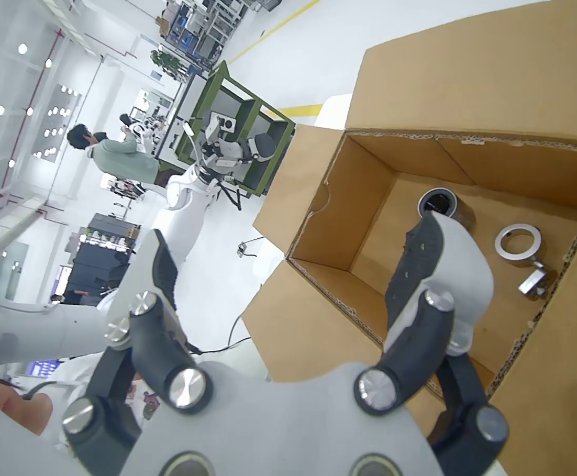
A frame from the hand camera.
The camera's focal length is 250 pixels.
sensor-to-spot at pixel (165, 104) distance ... 5.147 m
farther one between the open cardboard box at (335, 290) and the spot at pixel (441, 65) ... the open cardboard box at (335, 290)
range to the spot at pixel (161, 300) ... 0.082 m
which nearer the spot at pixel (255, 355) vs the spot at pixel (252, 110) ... the spot at pixel (255, 355)
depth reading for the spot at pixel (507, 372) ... 0.178 m
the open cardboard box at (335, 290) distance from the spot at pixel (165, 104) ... 6.272 m
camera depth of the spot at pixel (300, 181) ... 0.436 m
